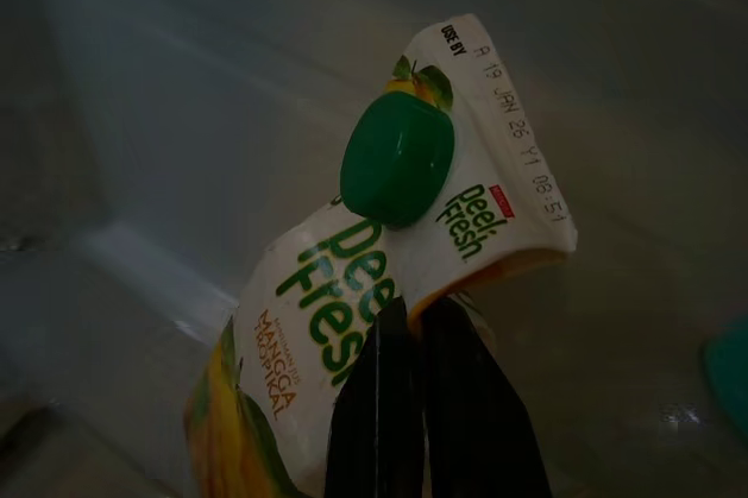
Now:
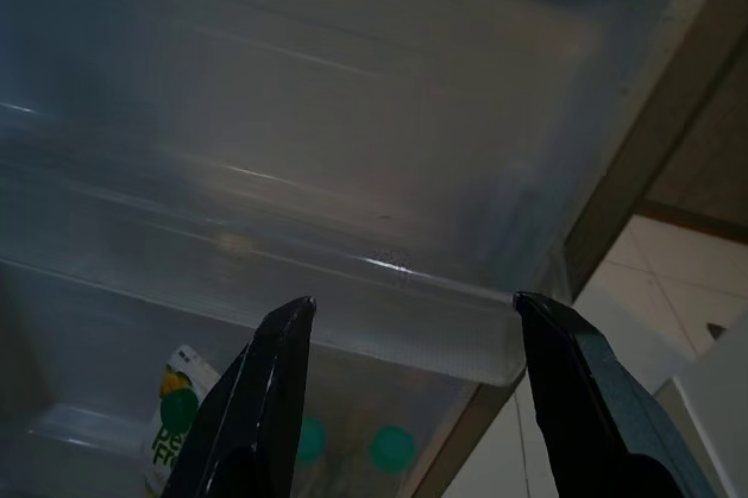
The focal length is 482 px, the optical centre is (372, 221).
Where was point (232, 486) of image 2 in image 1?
on the gripper
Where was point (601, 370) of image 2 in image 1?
on the gripper
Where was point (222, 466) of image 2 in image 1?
on the gripper
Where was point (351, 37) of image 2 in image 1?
out of view
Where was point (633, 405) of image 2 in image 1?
on the gripper
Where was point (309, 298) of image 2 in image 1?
moved
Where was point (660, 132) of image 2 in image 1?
out of view
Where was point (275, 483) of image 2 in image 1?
on the gripper
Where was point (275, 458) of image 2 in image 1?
on the gripper
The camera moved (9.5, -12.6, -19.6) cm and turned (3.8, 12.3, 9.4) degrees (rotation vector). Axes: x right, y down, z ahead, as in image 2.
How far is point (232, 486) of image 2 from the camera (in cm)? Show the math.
Same point in image 1: it moves with the camera, so can't triangulate
Estimated depth ~ 6.8 cm
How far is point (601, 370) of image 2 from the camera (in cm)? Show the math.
Same point in image 1: it moves with the camera, so can't triangulate
Estimated depth ~ 7.9 cm
